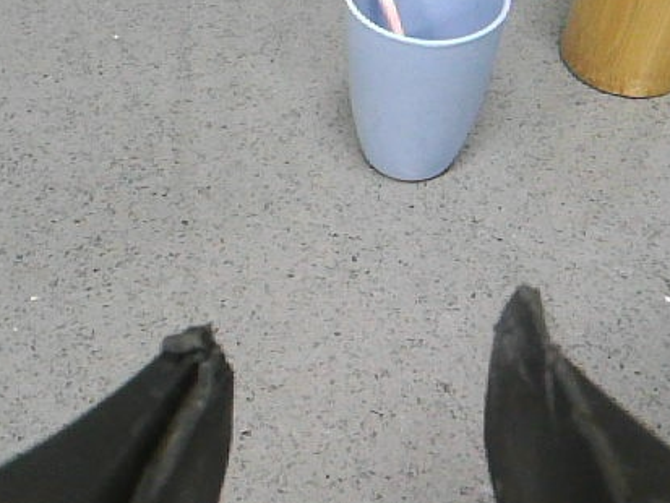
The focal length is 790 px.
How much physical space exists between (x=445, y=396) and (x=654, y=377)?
0.097 m

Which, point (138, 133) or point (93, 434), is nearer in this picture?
point (93, 434)

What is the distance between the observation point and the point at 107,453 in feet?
0.272

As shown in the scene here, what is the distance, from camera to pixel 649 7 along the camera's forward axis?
1.406ft

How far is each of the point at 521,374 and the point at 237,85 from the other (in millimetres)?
399

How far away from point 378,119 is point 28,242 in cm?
18.5

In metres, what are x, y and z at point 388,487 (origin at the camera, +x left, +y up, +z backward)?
(-0.022, -0.096, -0.331)

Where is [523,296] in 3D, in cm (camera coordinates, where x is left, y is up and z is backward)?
(-2.8, -0.7, -11.7)

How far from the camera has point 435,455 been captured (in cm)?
33.9

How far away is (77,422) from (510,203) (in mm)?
361

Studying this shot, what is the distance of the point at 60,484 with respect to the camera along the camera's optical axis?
7.7 centimetres

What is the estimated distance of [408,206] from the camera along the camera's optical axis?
0.423 m

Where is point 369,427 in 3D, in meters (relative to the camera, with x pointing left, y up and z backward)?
(-0.015, -0.075, -0.347)

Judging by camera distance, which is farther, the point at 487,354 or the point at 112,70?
the point at 112,70

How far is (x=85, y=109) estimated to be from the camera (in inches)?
18.38

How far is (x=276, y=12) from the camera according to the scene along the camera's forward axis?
1.733 ft

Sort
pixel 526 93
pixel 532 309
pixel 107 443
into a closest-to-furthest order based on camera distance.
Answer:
pixel 107 443 < pixel 532 309 < pixel 526 93

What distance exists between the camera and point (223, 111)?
46.7 cm

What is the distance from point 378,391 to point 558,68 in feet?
0.842

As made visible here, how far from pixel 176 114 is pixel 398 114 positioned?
14.8 centimetres

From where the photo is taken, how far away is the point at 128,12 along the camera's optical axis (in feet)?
1.719

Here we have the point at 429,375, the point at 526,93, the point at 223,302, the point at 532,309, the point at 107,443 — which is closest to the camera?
the point at 107,443
